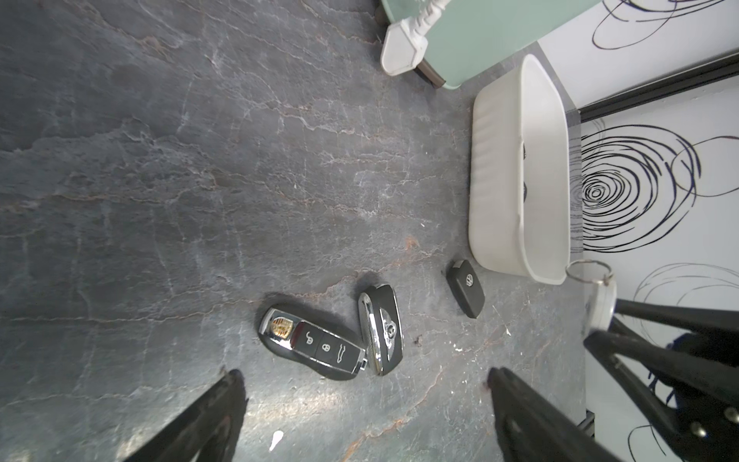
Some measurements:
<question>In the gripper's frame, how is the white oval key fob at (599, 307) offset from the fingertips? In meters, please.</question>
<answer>0.157 meters to the right, 0.032 meters down and 0.072 meters forward</answer>
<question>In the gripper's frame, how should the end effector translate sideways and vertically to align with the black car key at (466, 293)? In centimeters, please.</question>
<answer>10.7 centimeters to the right and 9.1 centimeters down</answer>
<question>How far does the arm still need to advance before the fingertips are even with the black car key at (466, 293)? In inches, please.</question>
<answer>6.2 inches</answer>
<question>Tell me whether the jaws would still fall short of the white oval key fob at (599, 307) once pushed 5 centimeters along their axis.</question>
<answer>yep</answer>
